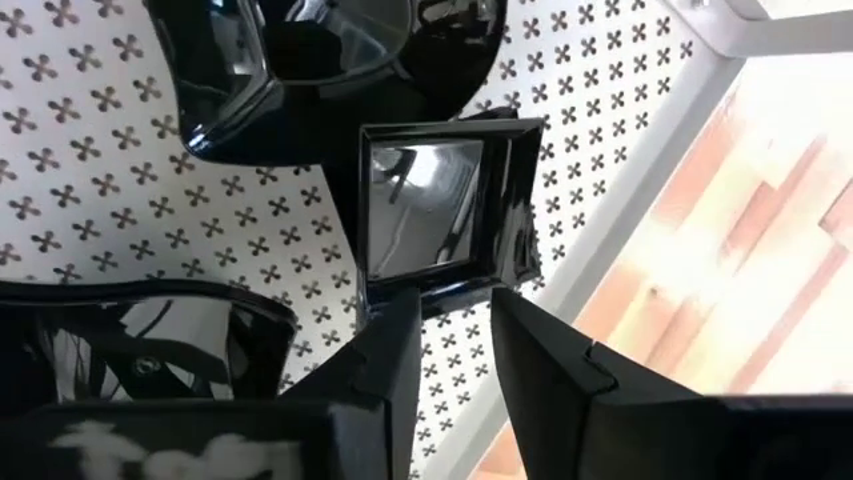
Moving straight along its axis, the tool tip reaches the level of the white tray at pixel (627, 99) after 3 in.
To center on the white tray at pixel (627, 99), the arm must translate right.
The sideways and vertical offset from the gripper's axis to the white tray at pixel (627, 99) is 3 in right and 2 in up.
